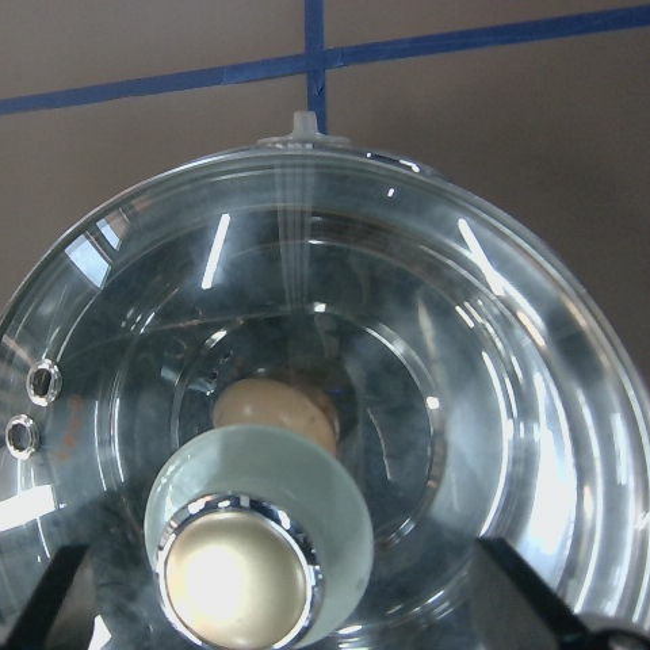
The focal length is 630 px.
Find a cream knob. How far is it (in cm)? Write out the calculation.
Location: (236, 581)
Edge pixels: (163, 580), (314, 580)
Span in the image = 314 - 163 = 151 px
Real span ~ 3.9 cm
Distance from the camera = focal length * real span / span in the image = 630 * 3.9 / 151 = 16.3 cm
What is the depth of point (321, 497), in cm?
16.8
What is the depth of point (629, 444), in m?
0.188
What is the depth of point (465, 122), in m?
0.319
